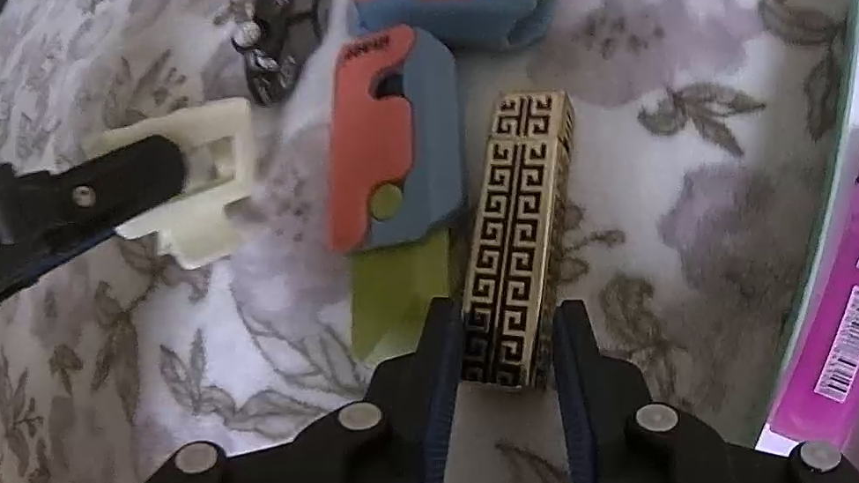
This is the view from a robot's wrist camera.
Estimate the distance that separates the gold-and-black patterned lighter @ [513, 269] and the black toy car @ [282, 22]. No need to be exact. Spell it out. Twelve centimetres.
